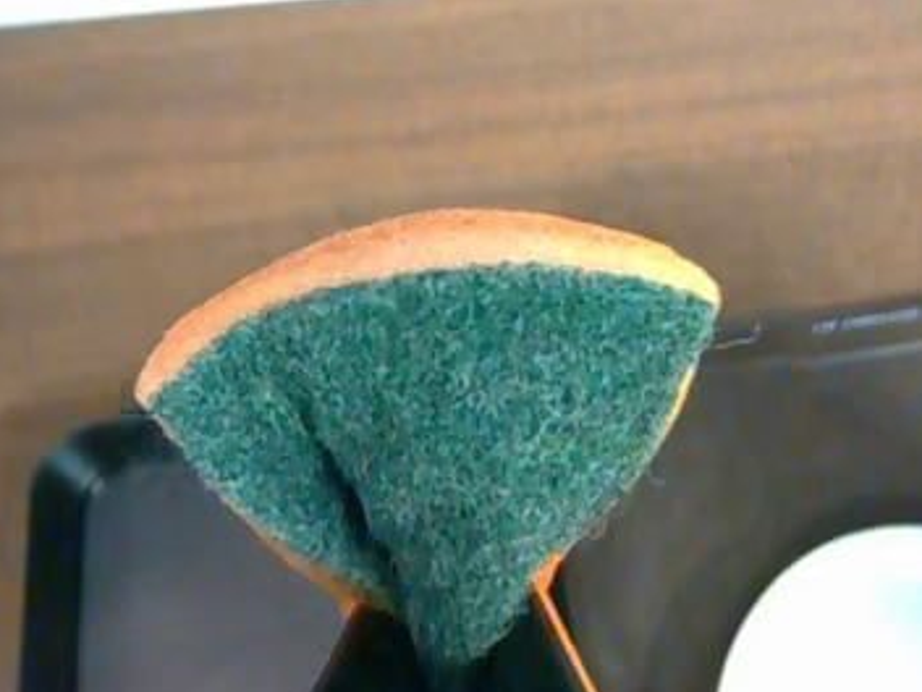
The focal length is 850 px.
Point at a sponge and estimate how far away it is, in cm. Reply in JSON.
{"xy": [417, 394], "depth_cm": 7.7}
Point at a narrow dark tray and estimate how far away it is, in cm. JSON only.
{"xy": [865, 415], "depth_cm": 38.7}
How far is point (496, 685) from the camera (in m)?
0.071
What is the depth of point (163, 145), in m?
0.434
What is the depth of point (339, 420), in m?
0.078
